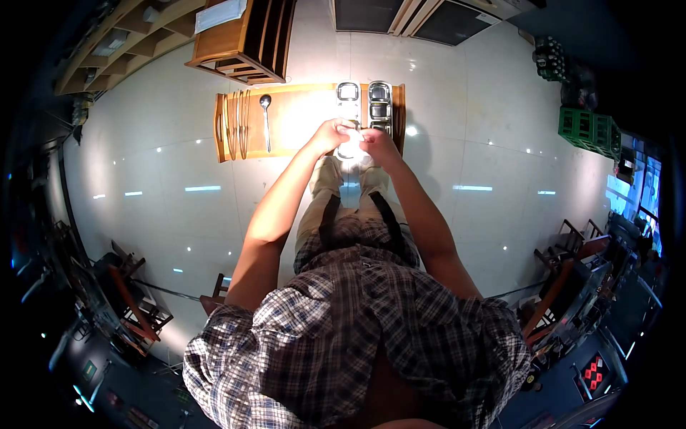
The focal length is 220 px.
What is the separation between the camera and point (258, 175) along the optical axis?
55.32 inches

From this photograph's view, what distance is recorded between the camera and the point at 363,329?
18.9 centimetres

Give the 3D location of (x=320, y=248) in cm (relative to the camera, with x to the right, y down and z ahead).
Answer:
(-4.5, 8.6, 44.9)

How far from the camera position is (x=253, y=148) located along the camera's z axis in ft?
2.374

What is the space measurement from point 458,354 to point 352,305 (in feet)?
0.408

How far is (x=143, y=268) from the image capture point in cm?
178.4

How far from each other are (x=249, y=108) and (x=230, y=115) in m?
0.075

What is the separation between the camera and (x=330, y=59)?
112.6 cm

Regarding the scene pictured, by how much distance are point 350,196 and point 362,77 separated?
797 millimetres

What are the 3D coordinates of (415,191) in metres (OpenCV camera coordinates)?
(0.149, -0.031, 0.428)

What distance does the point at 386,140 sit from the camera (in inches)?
18.47

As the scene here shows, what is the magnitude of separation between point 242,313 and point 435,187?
1434 mm

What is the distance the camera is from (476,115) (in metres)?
1.251

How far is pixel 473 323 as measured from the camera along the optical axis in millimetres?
183

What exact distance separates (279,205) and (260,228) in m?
0.053

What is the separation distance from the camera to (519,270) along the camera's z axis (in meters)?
1.919

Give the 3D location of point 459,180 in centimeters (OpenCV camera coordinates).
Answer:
(84.0, -19.2, 140.5)
